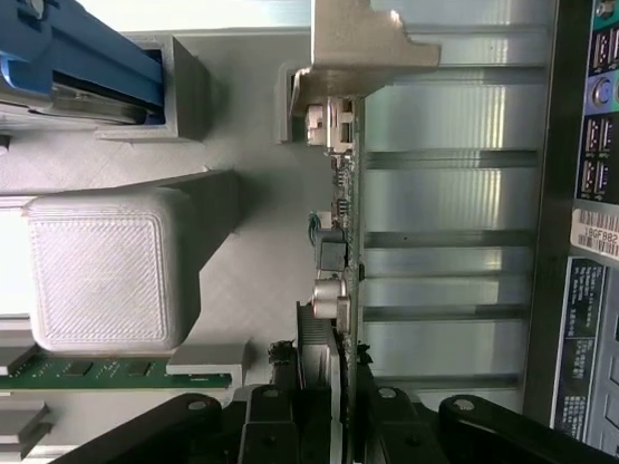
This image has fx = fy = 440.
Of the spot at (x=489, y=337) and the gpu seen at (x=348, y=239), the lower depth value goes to the gpu seen at (x=348, y=239).
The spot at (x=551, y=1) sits 20 cm from the camera.
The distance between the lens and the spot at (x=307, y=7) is 20 cm.
